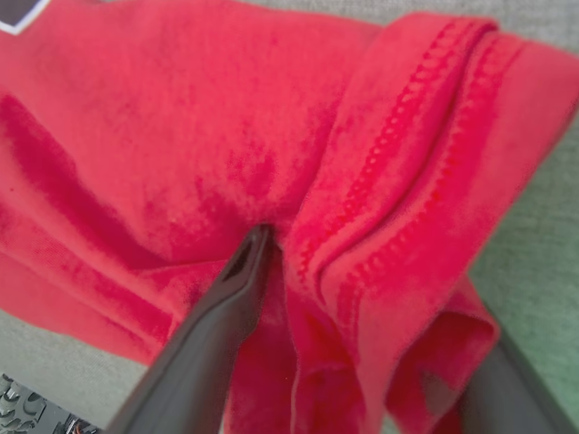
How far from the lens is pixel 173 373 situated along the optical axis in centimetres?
6.6

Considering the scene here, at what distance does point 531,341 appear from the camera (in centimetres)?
7.4

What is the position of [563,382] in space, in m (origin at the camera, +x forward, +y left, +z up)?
(0.072, -0.064, -0.039)

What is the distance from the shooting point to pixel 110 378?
0.158m

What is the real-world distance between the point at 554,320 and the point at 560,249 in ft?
0.056

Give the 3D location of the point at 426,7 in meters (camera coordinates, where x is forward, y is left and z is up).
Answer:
(0.072, -0.030, 0.046)

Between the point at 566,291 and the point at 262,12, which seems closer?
the point at 566,291

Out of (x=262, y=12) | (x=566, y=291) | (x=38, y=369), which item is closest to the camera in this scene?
(x=566, y=291)

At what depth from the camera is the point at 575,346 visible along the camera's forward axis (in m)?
0.070

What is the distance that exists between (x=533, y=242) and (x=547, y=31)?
4.4cm

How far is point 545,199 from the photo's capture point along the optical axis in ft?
0.222

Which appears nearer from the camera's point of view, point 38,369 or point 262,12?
point 262,12

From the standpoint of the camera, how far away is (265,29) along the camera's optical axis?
8.6 cm

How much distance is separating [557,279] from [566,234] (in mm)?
11

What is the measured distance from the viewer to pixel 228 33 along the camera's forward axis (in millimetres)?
90

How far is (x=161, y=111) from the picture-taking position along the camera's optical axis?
100 mm

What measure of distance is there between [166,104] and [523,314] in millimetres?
106

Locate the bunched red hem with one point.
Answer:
[419,176]
